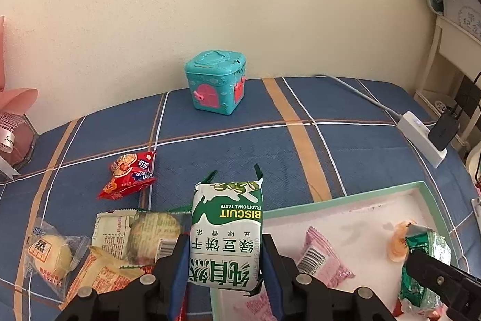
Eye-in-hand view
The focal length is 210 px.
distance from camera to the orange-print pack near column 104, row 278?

15.9 centimetres

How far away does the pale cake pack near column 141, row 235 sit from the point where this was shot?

18.7 centimetres

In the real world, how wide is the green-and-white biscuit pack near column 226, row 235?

3.9 centimetres

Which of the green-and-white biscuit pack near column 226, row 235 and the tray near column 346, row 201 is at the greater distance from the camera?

The tray

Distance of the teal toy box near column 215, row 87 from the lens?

28.2 centimetres

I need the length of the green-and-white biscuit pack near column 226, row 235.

5.9 centimetres

